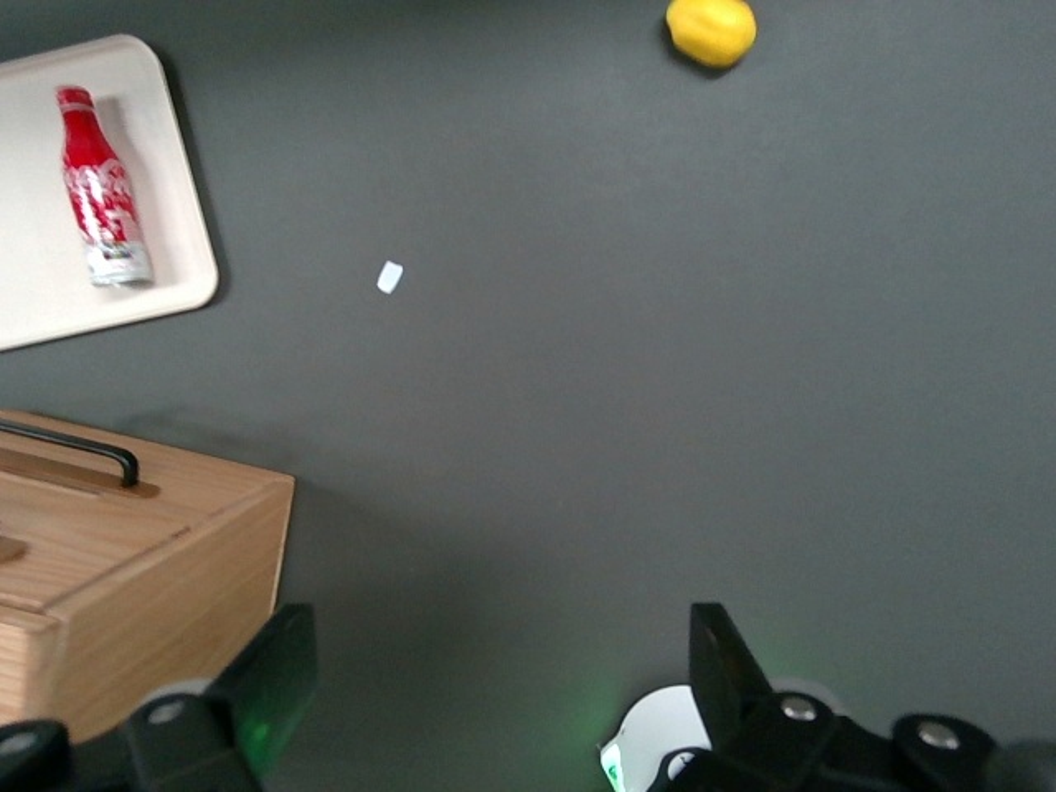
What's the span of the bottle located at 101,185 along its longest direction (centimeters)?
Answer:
around 19.0 centimeters
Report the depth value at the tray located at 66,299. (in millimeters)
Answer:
around 667 millimeters
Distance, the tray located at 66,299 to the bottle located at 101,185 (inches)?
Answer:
around 5.5 inches
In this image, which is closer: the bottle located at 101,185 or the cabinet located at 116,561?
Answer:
the cabinet
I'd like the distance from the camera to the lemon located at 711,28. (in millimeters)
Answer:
around 553 millimeters
